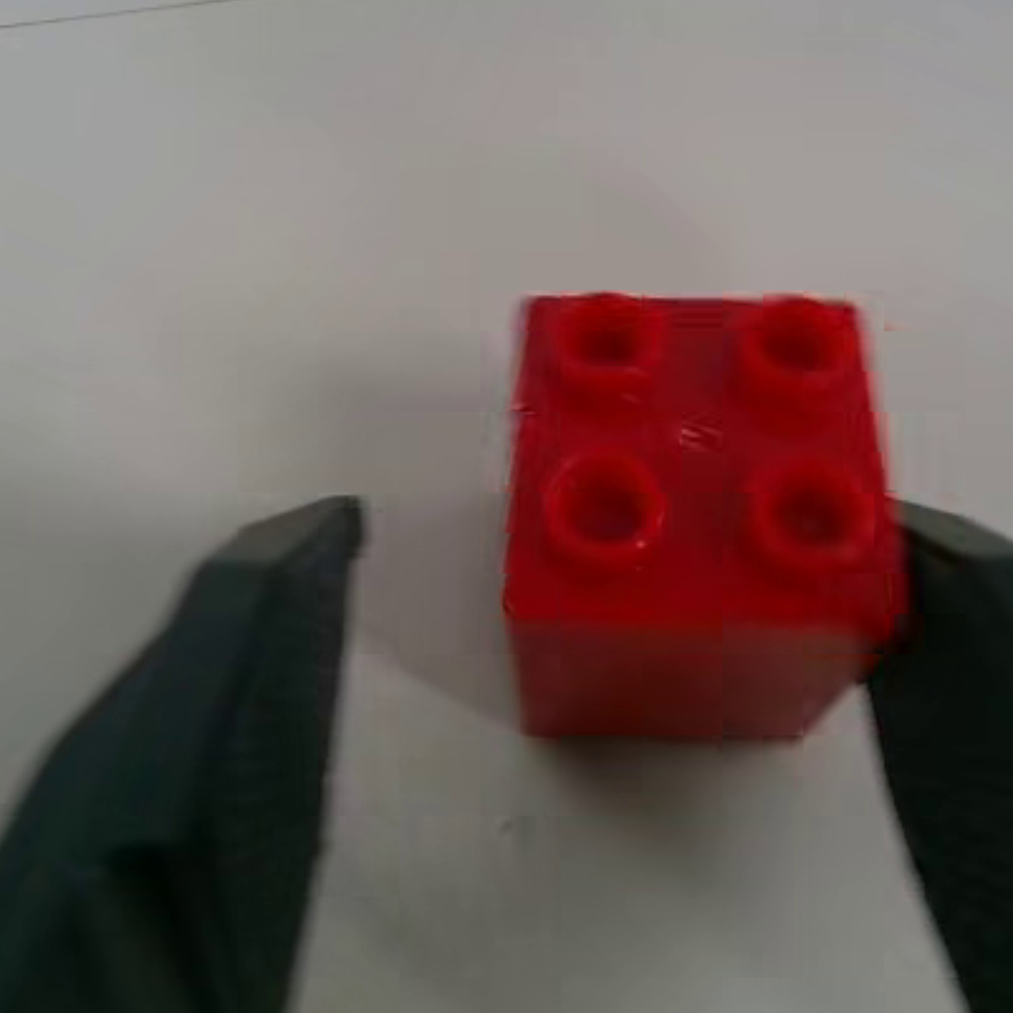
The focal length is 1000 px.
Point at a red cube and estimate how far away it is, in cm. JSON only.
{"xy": [701, 509], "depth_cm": 8.2}
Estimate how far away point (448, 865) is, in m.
0.100
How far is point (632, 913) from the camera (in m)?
0.096
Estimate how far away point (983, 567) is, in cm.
7.6
